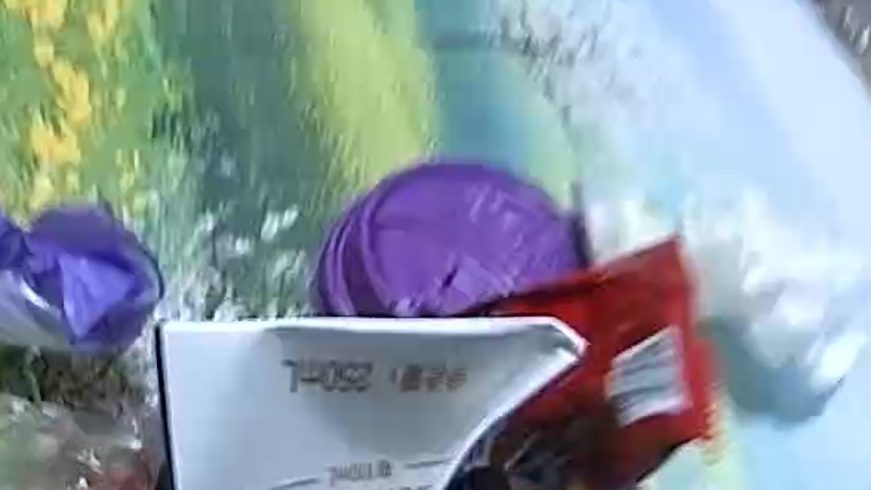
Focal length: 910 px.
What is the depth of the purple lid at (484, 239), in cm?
25.6
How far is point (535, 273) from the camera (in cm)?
24.2
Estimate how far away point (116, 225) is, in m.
0.192
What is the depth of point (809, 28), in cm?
43.3
